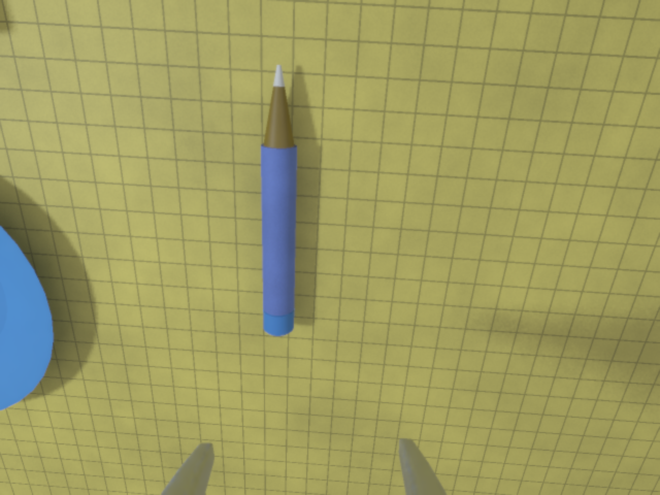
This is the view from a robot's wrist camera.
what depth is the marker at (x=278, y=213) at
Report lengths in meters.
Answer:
Close to 0.212 meters.
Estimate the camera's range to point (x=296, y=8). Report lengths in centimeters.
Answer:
Somewhere near 19.2 centimeters.
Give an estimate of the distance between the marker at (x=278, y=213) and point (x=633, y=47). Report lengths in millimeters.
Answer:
177 millimeters or so.
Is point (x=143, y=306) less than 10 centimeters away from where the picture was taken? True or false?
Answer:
false
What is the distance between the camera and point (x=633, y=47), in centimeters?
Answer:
Estimated at 19.2 centimeters.
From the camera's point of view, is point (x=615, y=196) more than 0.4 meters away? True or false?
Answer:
false
